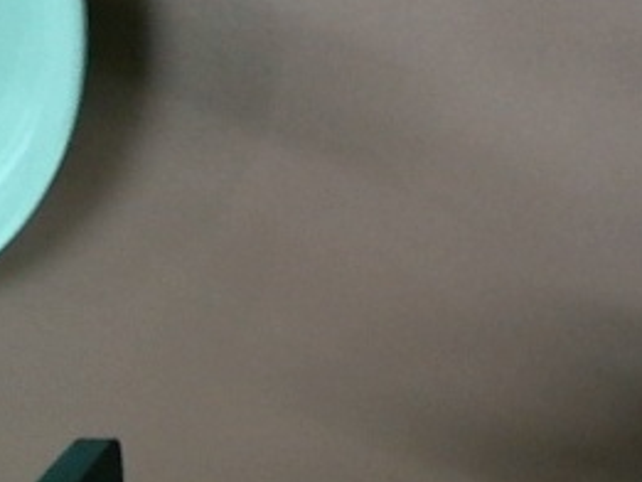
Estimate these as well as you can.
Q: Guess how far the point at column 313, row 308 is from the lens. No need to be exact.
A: around 31 centimetres
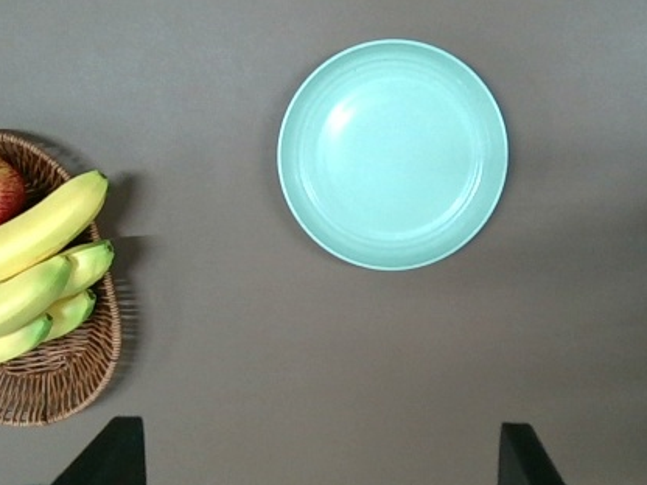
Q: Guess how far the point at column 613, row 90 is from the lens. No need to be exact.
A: around 51 centimetres
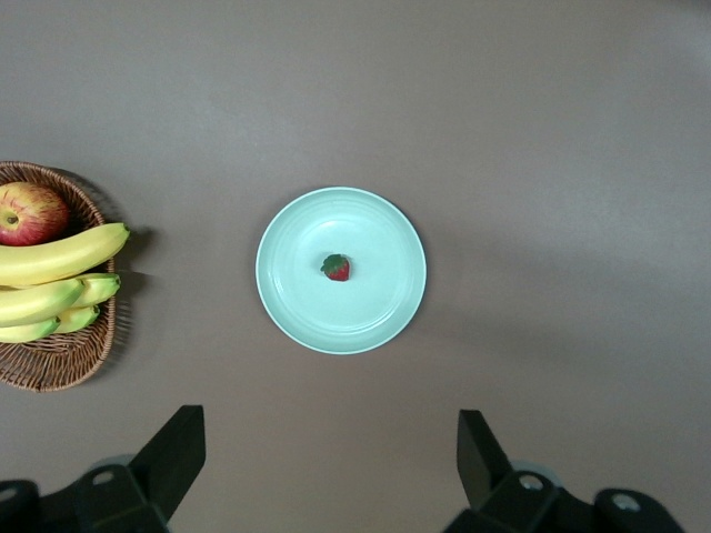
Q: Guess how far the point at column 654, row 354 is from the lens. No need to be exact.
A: around 53 centimetres
